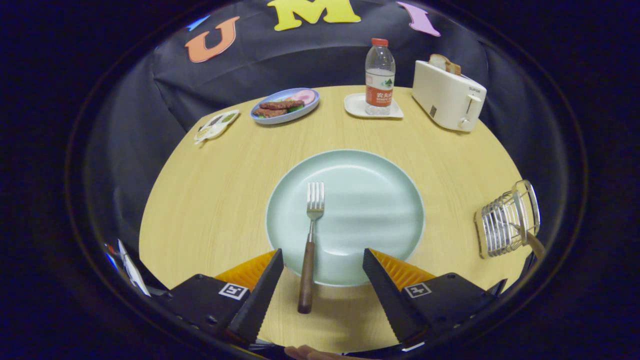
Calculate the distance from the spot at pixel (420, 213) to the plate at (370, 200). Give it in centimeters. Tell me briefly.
Best guess: 7.5 cm.
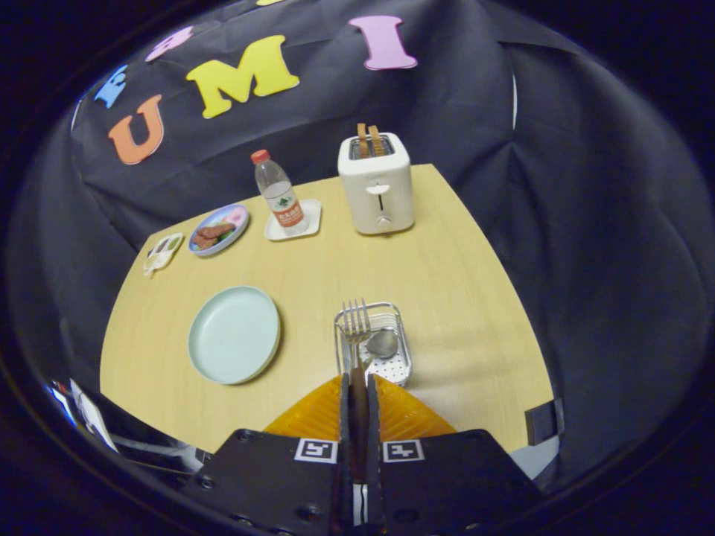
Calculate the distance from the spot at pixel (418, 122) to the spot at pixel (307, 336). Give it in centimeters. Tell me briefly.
Best guess: 74.5 cm.
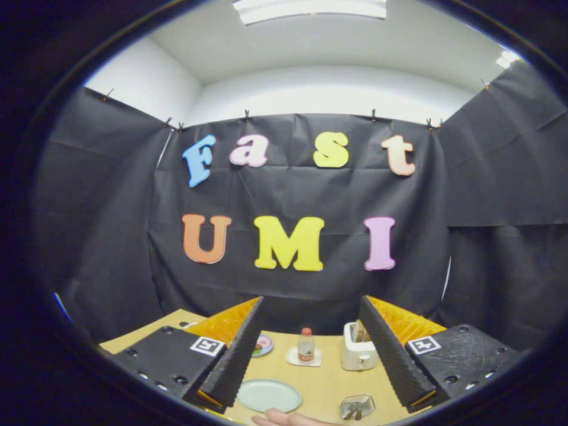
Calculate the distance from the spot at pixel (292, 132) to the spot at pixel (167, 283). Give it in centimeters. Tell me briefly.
Best guess: 132.1 cm.
